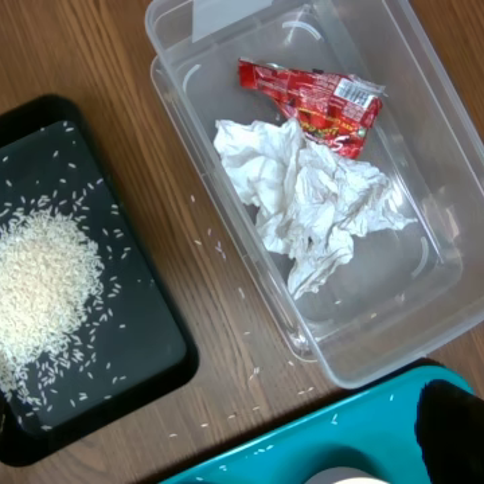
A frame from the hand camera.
Is the gripper pointing at the red shiny snack wrapper tightly enough, meaning within 5 centimetres?
A: No
B: Yes
Answer:
A
Please give the horizontal and the vertical move that line up the jaws with the teal tray at pixel (358, 434).
A: 14 centimetres to the left; 28 centimetres down
B: 14 centimetres to the right; 28 centimetres down
C: 14 centimetres to the right; 28 centimetres up
D: 14 centimetres to the left; 28 centimetres up
Answer:
B
Say how far the tool tip is from the white napkin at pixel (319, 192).
A: 18 centimetres
B: 31 centimetres
C: 10 centimetres
Answer:
B
In this image, how far are the gripper's fingertips from the black tray at pixel (143, 342)?
A: 8 centimetres
B: 15 centimetres
C: 32 centimetres
D: 4 centimetres
Answer:
C
